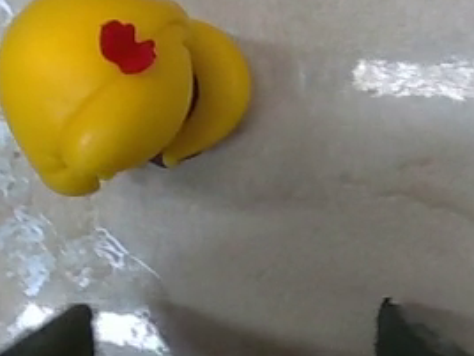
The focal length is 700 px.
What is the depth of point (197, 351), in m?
0.165
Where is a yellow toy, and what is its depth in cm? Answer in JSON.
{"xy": [117, 84], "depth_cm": 10.7}
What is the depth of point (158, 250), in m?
0.165
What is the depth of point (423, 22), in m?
0.145
